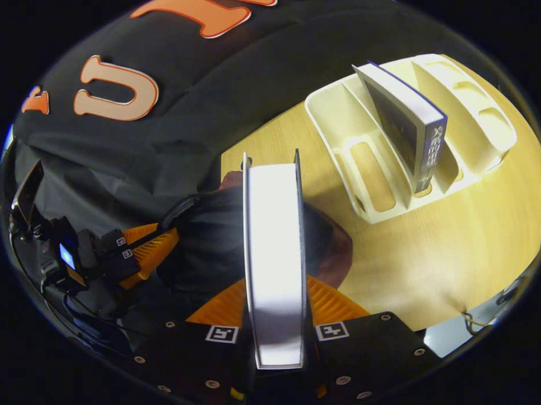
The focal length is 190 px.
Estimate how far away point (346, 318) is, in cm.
7.4
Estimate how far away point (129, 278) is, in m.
0.157
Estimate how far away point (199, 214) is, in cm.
25.3
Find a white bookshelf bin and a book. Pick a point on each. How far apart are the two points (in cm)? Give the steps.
White bookshelf bin: at (350, 109), depth ≈ 29.7 cm
Book: at (272, 183), depth ≈ 12.4 cm
Offset across the image ≈ 24.2 cm
Depth offset = 29.7 - 12.4 = 17.3 cm
Straight-line distance = √(offset across the image² + depth offset²) = √(24.2² + 17.3²) = 29.7 cm
